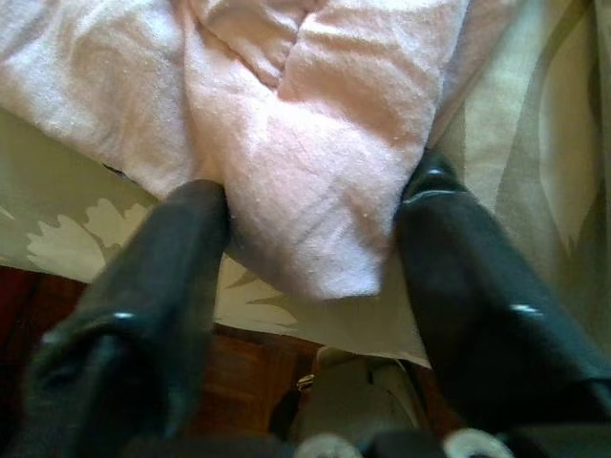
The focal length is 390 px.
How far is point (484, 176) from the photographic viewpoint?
87mm

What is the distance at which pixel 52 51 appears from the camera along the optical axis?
0.092m

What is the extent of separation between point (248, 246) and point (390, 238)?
0.032 meters

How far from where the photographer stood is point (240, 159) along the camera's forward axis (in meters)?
0.082

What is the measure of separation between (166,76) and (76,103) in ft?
0.083

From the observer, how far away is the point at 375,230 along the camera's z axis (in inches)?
3.27

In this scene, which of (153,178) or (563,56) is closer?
(563,56)

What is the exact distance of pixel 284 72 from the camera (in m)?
0.083

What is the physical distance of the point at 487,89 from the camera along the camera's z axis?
0.271ft

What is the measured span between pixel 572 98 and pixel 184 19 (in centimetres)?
8.8

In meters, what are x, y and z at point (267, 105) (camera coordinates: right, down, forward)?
(-0.008, -0.027, 0.084)

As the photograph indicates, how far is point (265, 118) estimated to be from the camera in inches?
3.26

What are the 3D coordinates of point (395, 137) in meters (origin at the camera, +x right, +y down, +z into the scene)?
(0.019, -0.018, 0.079)

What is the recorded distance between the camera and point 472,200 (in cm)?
7.5

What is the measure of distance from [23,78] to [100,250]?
0.201 ft

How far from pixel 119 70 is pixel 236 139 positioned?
0.035 metres

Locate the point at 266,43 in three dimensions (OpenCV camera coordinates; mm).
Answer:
(-8, -40, 83)

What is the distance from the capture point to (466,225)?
6.6cm

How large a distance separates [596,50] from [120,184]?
0.123 meters
